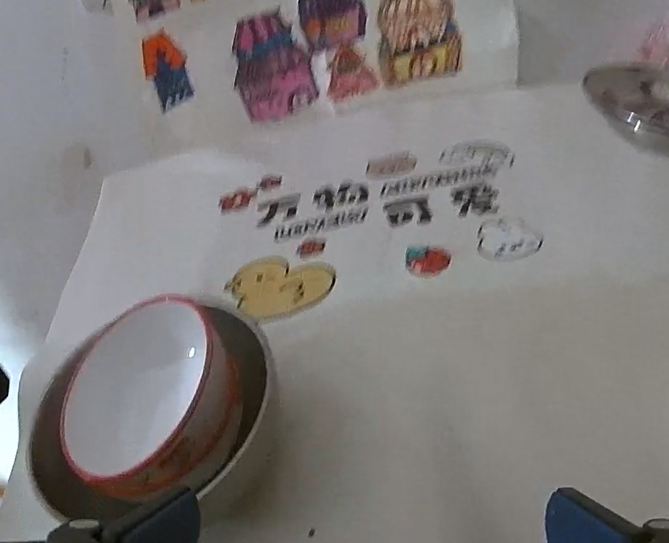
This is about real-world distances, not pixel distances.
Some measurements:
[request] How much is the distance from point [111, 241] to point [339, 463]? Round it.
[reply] 31 centimeters.
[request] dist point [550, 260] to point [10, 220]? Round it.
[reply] 58 centimeters.
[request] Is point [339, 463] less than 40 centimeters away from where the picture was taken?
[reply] Yes.
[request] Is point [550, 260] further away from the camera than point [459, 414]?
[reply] Yes.
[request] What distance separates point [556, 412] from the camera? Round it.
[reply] 23 centimeters.
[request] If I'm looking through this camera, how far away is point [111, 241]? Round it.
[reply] 44 centimeters.
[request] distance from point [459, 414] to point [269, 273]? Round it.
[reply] 17 centimeters.
